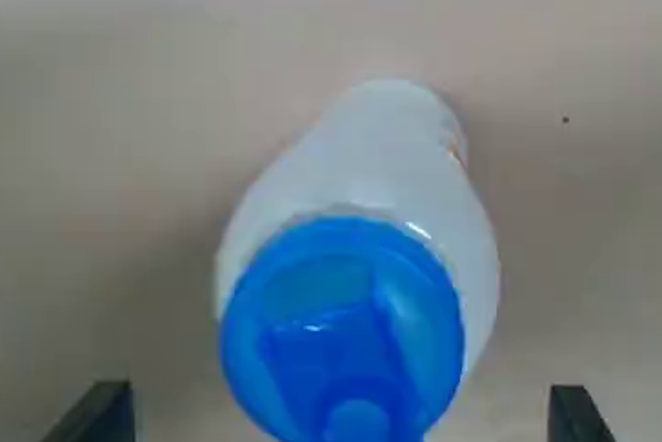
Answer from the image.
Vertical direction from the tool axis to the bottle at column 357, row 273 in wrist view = up
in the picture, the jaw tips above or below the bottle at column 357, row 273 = below
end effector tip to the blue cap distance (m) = 0.015
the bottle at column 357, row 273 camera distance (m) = 0.174
